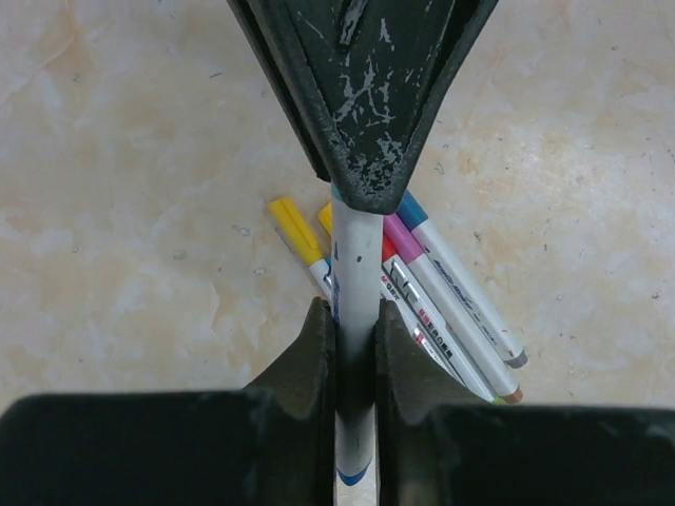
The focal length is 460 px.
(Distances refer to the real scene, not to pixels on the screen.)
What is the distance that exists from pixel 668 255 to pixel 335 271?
218 millimetres

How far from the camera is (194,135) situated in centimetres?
26.5

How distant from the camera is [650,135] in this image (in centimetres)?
24.0

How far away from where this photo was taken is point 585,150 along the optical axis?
243 millimetres

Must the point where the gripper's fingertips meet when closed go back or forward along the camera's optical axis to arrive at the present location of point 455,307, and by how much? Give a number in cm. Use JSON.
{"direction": "forward", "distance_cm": 8.8}

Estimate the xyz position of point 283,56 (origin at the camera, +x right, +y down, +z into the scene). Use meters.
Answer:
(-0.009, -0.035, 0.081)

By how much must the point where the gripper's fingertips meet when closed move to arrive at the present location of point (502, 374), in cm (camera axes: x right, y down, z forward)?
(7.9, 4.4, 8.4)

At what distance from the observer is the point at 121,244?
0.266 m

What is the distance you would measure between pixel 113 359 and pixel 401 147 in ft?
0.778

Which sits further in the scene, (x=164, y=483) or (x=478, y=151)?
(x=478, y=151)

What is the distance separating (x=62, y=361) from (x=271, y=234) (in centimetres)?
14.1

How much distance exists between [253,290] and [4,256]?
149 millimetres

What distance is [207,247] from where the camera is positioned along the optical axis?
0.858 feet

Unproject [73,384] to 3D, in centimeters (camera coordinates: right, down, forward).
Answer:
(-15.1, 7.5, 26.6)

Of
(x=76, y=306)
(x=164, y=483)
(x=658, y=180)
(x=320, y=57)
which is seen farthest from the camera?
(x=76, y=306)

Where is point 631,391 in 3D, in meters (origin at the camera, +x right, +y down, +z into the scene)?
(0.159, 0.075, 0.237)

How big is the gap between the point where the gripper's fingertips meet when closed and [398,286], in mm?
97

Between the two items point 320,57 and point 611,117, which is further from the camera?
point 611,117

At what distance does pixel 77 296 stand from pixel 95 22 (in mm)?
161

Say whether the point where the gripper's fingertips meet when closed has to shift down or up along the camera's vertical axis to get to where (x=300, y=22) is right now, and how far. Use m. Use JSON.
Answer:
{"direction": "up", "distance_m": 0.058}

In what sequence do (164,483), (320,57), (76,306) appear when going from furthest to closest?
(76,306)
(320,57)
(164,483)

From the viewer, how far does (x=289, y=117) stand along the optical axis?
103 mm

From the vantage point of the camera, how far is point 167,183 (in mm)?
265

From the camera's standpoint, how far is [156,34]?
26.9cm

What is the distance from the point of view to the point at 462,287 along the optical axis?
0.237m

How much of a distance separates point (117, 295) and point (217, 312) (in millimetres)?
59

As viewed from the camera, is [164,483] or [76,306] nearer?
[164,483]
